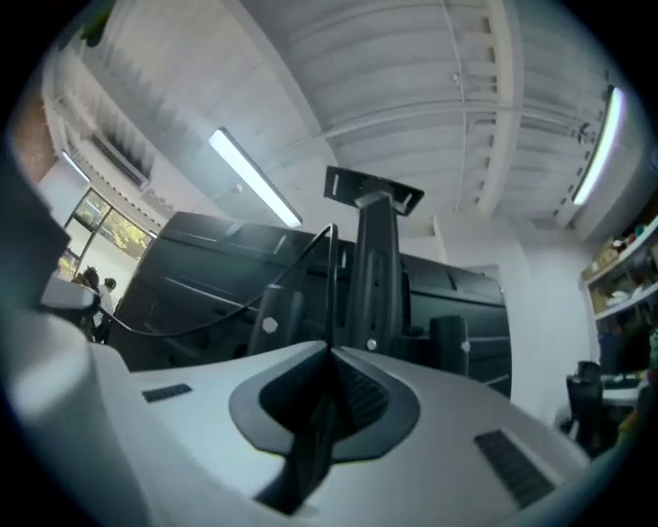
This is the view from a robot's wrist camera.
Depth-wise, how much farther is point (294, 186) than point (446, 309)? Answer: 56.1in.
Find the depth of point (283, 153). Answer: 54.3in or so.
Need the closer of the stand at (374, 267) and point (224, 207) to the camera. Answer: That's the stand at (374, 267).
Tell me the distance from the viewpoint to point (370, 318). Answer: Estimated at 7.6in.
Depth-wise, how much farther is point (213, 240) than point (271, 287)? Answer: 7.2in, approximately.
Kindly provide the distance between point (446, 309) and point (271, 287). Answer: My estimate is 15.1in.
